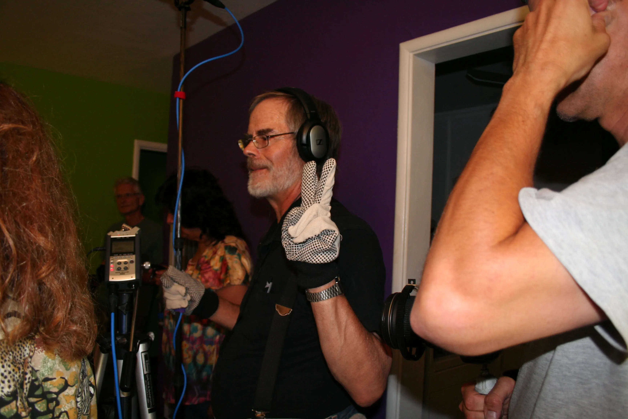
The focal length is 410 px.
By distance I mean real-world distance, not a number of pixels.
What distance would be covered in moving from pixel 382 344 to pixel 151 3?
2788 mm

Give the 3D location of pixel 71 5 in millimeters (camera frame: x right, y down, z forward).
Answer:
(-1745, -1466, 2932)

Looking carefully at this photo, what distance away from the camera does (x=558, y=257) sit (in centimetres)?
45

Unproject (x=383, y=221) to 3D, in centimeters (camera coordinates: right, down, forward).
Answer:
(32, 5, 187)

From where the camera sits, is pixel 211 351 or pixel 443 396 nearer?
pixel 211 351

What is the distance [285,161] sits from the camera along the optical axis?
1510 mm

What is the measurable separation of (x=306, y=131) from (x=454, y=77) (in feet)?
9.21

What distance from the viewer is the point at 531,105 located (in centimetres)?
56

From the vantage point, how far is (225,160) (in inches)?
117

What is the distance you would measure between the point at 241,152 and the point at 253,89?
428mm

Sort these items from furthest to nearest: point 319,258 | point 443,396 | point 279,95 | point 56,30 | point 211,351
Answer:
point 56,30 > point 443,396 > point 211,351 > point 279,95 > point 319,258

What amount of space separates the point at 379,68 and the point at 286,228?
1204 millimetres

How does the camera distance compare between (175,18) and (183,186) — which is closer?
(183,186)

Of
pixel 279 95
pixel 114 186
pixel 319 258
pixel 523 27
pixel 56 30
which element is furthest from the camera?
pixel 114 186

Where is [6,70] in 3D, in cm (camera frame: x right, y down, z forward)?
(-306, -138, 405)

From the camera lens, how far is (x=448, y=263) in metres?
0.50

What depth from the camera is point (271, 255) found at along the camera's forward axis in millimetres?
1413

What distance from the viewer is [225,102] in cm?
301

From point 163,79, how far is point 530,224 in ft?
15.4

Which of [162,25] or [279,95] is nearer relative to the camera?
[279,95]

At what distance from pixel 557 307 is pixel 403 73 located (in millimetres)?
1485

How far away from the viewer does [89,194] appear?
4.54 meters

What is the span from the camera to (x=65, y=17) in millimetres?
3107
